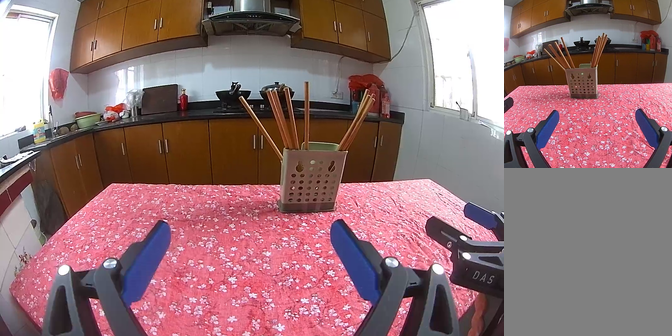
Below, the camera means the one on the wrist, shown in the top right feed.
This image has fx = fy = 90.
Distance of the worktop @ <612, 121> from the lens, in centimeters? 26.2 cm.
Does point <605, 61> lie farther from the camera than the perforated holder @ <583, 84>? yes
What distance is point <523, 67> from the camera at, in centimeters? 150.4 cm or so.
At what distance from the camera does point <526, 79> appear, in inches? Its depth is about 63.3 in.
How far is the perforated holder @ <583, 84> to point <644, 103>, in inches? It's about 10.5 in.
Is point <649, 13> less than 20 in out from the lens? no
